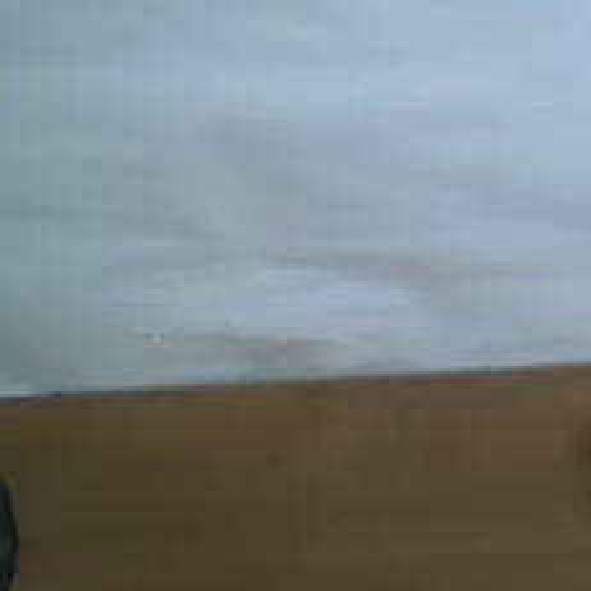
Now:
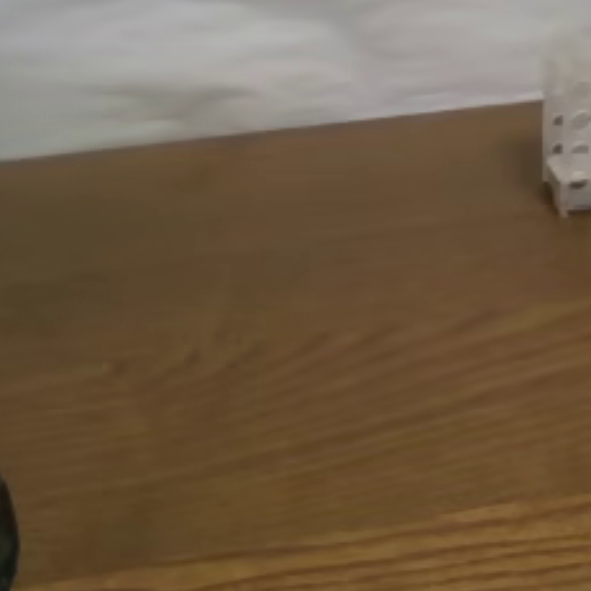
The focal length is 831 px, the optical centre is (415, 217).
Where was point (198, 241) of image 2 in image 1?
[272, 548]
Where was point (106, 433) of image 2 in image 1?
out of view
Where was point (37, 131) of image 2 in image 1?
[125, 368]
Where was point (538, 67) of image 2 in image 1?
out of view
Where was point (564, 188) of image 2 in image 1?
out of view
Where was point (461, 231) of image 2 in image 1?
[532, 567]
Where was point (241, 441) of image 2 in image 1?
out of view
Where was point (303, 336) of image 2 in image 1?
out of view
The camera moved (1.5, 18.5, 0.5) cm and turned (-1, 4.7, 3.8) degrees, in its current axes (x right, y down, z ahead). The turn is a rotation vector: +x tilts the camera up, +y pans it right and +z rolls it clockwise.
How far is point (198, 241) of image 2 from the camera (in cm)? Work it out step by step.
Match in image 1: (272, 548)
Lens distortion: small
Without the rotation = (272, 548) rotated by (1, -4.7, -3.8) degrees = (224, 548)
Parallax in y = 548 - 241 = 307 px
Pixels from centre = 548 - 217 = 331 px
Depth = (focal length · move down - pixels from centre · move ahead) / parallax = (831 · 18.5 - 331 · 0.5) / 307 = (15373.5 - 165.5) / 307 = 15208 / 307 = 49.5 cm
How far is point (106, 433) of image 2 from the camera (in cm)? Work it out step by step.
Match in image 1: out of view, so can't triangulate
Estimated depth ≈ 35.7 cm
